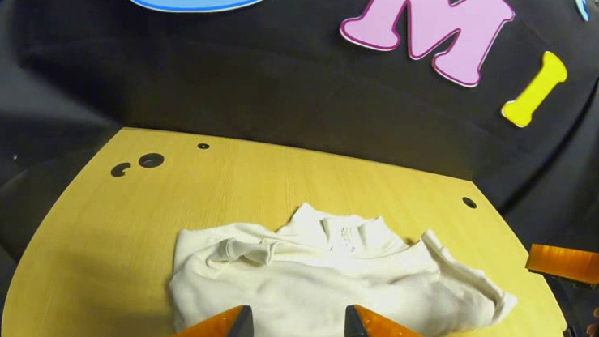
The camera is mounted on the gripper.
### Tell me which of the yellow wooden table at column 109, row 253 and the surface at column 355, row 37 sits nearer to the lens.
(a) the yellow wooden table at column 109, row 253 (b) the surface at column 355, row 37
a

### Give me the direct distance from the yellow wooden table at column 109, row 253 to the cream-white garment at column 327, row 279.
(a) 31.7 cm (b) 61.4 cm
a

### Depth reading at the cream-white garment at column 327, row 279?
(a) 18.2 cm (b) 31.3 cm (c) 10.6 cm (d) 6.2 cm
b

### Depth to the surface at column 375, row 108, please.
(a) 12.2 cm (b) 53.9 cm (c) 25.6 cm (d) 5.8 cm
b

### Which is closer: the surface at column 228, row 14, the surface at column 484, row 212?
(a) the surface at column 228, row 14 (b) the surface at column 484, row 212
a

### So how far away from us is the surface at column 420, row 52 in this picture?
(a) 41.9 cm (b) 68.7 cm (c) 25.6 cm (d) 112.6 cm
a

